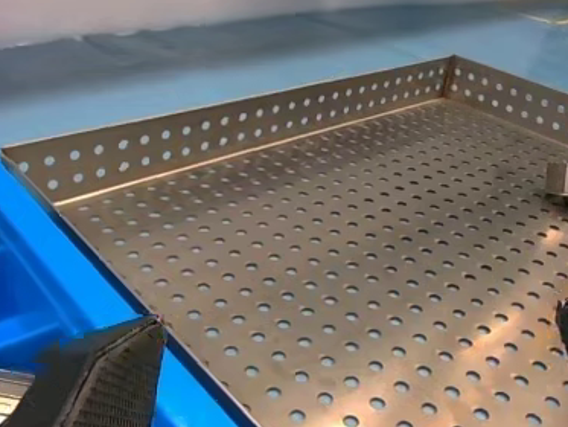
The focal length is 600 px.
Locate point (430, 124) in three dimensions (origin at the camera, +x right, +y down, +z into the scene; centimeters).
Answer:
(12.7, -7.7, 52.2)

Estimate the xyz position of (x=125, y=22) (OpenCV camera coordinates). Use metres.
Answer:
(-0.173, -0.209, 0.672)

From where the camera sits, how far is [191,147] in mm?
420

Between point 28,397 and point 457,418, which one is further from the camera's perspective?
point 457,418

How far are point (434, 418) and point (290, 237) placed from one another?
143 millimetres

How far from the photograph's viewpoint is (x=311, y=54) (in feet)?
2.192

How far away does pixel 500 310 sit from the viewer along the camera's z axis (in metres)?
0.307

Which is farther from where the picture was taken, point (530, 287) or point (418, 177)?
point (418, 177)

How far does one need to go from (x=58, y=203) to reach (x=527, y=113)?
391 millimetres

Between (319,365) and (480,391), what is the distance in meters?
0.072

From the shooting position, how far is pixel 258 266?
327 millimetres

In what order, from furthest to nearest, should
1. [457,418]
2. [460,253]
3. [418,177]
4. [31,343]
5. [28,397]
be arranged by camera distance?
[418,177] > [460,253] > [457,418] > [31,343] > [28,397]

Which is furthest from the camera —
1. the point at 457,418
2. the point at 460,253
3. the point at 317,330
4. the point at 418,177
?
the point at 418,177

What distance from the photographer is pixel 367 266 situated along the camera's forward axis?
1.093ft

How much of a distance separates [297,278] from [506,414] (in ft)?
0.406

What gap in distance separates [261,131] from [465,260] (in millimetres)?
187

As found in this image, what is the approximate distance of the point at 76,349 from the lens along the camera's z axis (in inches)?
3.32

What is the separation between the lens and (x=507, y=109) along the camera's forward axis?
53.6cm

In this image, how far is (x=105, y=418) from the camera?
79mm

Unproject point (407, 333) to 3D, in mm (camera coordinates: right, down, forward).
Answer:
(60, 59, 288)

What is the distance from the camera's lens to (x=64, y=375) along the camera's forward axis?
0.078m

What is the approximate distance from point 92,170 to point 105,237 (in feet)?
0.196

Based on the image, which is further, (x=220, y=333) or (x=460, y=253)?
(x=460, y=253)
